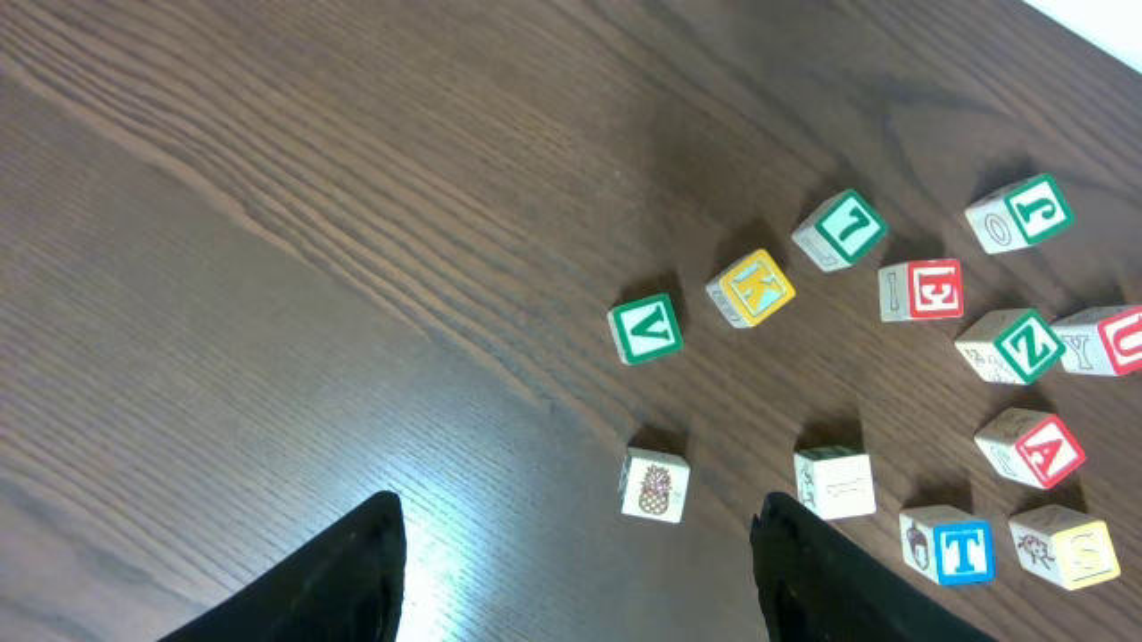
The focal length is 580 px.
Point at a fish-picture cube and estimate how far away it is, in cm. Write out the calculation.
Pixel: (843, 229)
Edge pixels: (813, 259), (867, 205)
Size in pixels = sqrt((867 - 813)**2 + (259 - 205)**2) = 76 px
Actual size ~ 3.8 cm
Distance from the camera = focal length * actual size / size in pixels = 580 * 3.8 / 76 = 29.0 cm
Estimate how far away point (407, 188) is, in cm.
32.5
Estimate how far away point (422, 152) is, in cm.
32.6
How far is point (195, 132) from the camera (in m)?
0.32
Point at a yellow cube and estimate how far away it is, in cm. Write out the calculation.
Pixel: (752, 291)
Edge pixels: (723, 311), (778, 269)
Size in pixels = sqrt((778 - 723)**2 + (311 - 269)**2) = 69 px
Actual size ~ 3.5 cm
Distance from the camera = focal length * actual size / size in pixels = 580 * 3.5 / 69 = 29.4 cm
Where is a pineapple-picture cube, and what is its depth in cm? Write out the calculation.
Pixel: (655, 471)
Edge pixels: (619, 479), (686, 491)
Size in pixels = sqrt((686 - 619)**2 + (491 - 479)**2) = 68 px
Actual size ~ 3.4 cm
Distance from the camera = focal length * actual size / size in pixels = 580 * 3.4 / 68 = 29.0 cm
